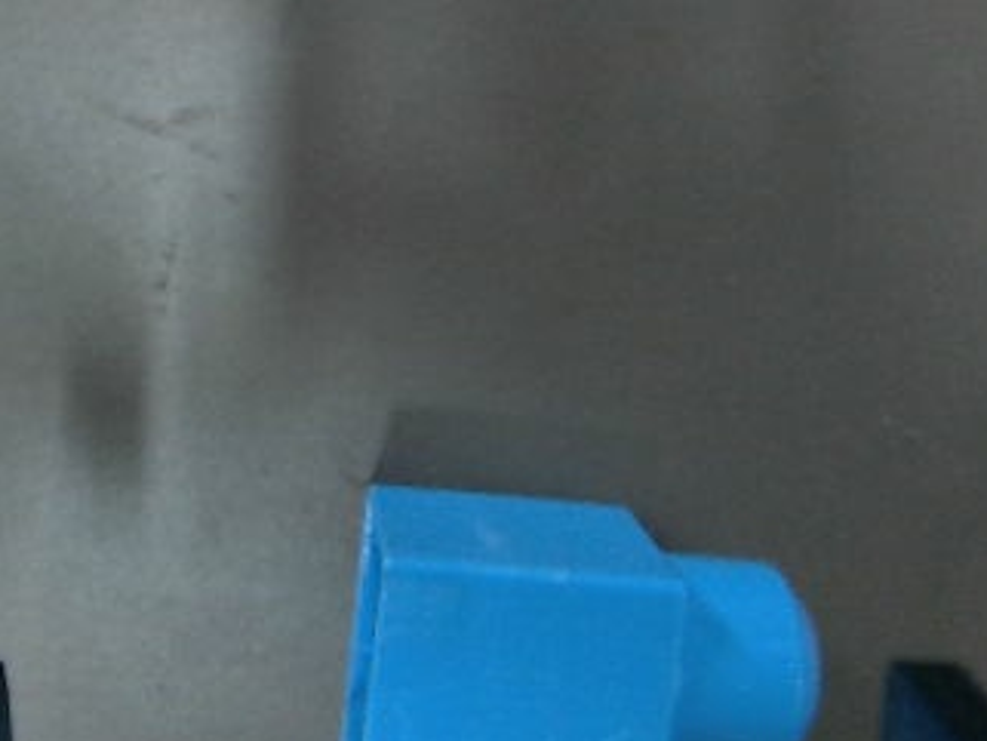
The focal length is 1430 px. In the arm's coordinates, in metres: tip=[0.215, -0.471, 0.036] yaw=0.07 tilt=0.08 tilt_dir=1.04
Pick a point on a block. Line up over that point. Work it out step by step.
Block: pixel (554, 705)
Going straight down, the gripper lands at: (445, 645)
Offset right in the picture ~ 0.013 m
Offset up in the picture ~ -0.008 m
Picture right, in the arm's axes = (cos(yaw), sin(yaw)) = (cos(0.07), sin(0.07)) = (0.998, 0.070)
Picture up, in the arm's axes = (-sin(yaw), cos(yaw)) = (-0.070, 0.998)
Move = offset right * picture right + offset up * picture up = 0.013 * (0.998, 0.070) + (-0.008) * (-0.070, 0.998) = (0.014, -0.007) m
New position = tip + move = (0.215, -0.471) + (0.014, -0.007) = (0.229, -0.478) m
Length of the move = sqrt(0.014**2 + (-0.007)**2) = 0.016 m
Lined up to begin with (within 0.02 m)? 0.016 < 0.02, so yes
